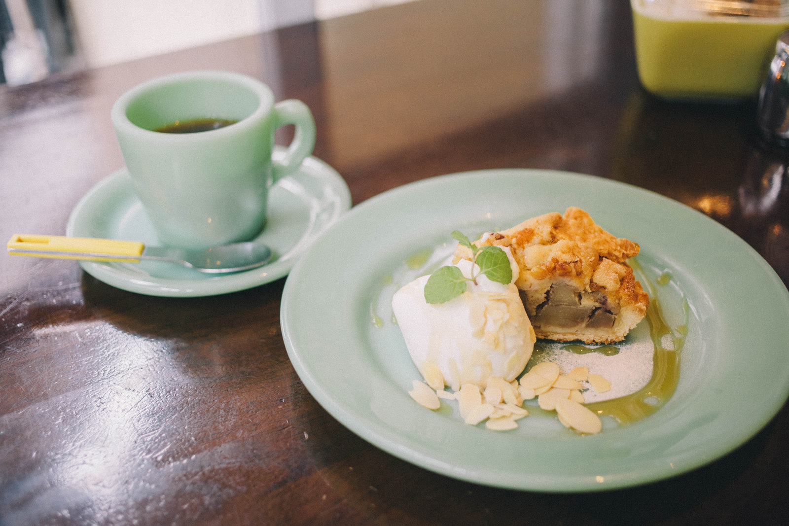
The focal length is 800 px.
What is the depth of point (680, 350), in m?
0.355
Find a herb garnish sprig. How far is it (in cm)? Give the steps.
Location: (455, 277)
Opposite edges: (424, 292), (506, 254)
Size in pixels = sqrt((506 - 424)**2 + (292 - 254)**2) = 90 px
Actual size ~ 3.9 cm
Distance = focal length * actual size / size in pixels = 800 * 3.9 / 90 = 34.7 cm
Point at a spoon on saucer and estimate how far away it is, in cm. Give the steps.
Location: (140, 251)
Opposite edges: (8, 244), (270, 258)
Size in pixels = sqrt((270 - 8)**2 + (258 - 244)**2) = 262 px
Actual size ~ 13.1 cm
Distance = focal length * actual size / size in pixels = 800 * 13.1 / 262 = 40.0 cm
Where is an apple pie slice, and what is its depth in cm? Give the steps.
Location: (572, 277)
Opposite edges: (509, 228), (635, 325)
Size in pixels = sqrt((635 - 509)**2 + (325 - 228)**2) = 159 px
Actual size ~ 7.5 cm
Distance = focal length * actual size / size in pixels = 800 * 7.5 / 159 = 37.7 cm
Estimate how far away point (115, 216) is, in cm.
44.9
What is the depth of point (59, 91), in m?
0.588
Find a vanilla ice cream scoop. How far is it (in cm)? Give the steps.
Location: (466, 331)
Opposite edges: (400, 327), (534, 336)
Size in pixels = sqrt((534 - 400)**2 + (336 - 327)**2) = 134 px
Actual size ~ 5.8 cm
Distance = focal length * actual size / size in pixels = 800 * 5.8 / 134 = 34.6 cm
